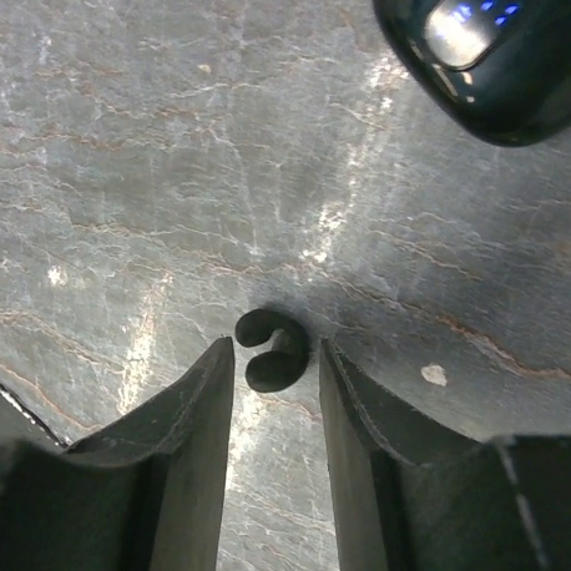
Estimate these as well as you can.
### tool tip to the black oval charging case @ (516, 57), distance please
approx 9.7 centimetres

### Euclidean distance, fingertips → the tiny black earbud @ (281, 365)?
About 0.6 centimetres from the tiny black earbud @ (281, 365).

